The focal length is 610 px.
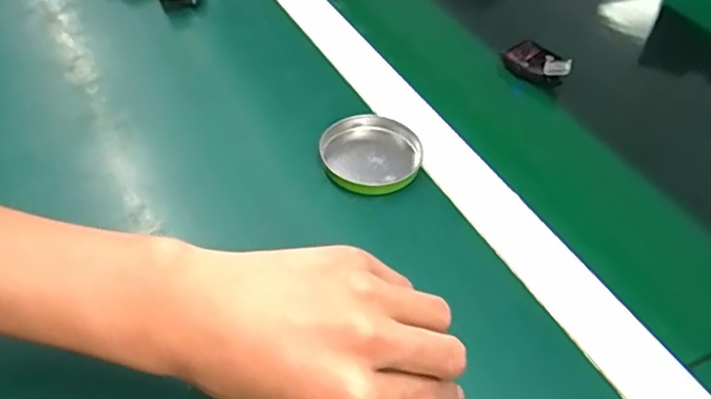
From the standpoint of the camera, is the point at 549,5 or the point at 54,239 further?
the point at 549,5

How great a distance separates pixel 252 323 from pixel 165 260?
0.047 m

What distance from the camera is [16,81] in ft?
1.467

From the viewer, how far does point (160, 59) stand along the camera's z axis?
46.9cm

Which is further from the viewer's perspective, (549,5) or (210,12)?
(549,5)

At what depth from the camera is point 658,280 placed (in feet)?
3.419

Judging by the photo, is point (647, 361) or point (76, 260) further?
point (647, 361)

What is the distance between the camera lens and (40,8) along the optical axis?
1.671 feet

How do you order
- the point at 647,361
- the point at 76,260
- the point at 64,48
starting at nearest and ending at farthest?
the point at 76,260
the point at 647,361
the point at 64,48

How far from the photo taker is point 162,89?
1.458 feet

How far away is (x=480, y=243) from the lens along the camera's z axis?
364 millimetres

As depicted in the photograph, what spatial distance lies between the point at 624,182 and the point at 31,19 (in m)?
0.909

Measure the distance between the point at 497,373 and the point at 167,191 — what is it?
0.726 ft

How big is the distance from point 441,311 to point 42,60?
37.0cm

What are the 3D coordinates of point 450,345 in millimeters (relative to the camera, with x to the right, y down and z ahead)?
(39, 61, 252)

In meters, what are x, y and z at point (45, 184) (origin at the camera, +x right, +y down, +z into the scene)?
(-0.193, -0.009, 0.378)

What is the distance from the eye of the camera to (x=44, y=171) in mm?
385

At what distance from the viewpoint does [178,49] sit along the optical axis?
48.5cm

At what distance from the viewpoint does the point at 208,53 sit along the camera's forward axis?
1.564ft

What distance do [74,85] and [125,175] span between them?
0.365ft

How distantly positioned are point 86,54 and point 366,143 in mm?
235

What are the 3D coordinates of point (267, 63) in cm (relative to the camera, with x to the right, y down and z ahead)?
(-6.9, -10.7, 47.4)

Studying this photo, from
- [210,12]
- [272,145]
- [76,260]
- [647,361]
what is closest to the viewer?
[76,260]
